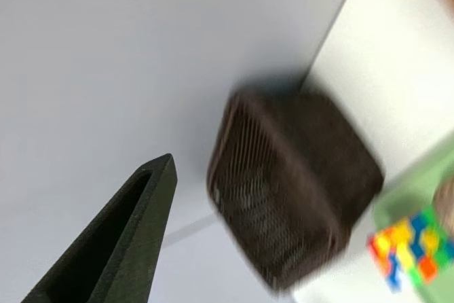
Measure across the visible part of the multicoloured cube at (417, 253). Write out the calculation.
True size ≈ 5.9 cm
Endpoints: (399, 221), (432, 279)
Size in the image = √((432 - 399)² + (279 - 221)²) = 67 px
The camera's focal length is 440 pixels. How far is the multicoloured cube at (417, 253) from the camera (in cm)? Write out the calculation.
Distance = focal length × true size / size in the image = 440 × 5.9 / 67 = 38.7 cm
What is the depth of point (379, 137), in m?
0.45
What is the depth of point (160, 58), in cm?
35.4
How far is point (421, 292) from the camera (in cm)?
48.8
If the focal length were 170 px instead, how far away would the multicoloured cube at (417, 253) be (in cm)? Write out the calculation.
Distance = focal length × true size / size in the image = 170 × 5.9 / 67 = 15.0 cm
